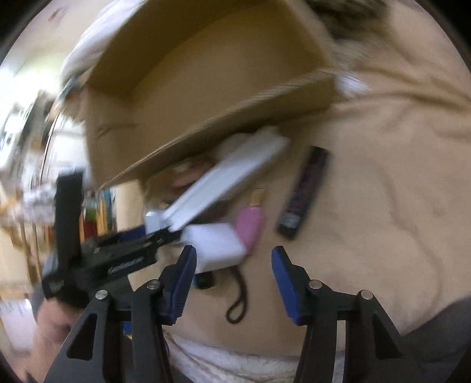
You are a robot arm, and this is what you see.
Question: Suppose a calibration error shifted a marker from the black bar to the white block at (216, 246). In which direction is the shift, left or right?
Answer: left

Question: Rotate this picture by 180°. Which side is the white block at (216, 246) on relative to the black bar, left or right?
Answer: right

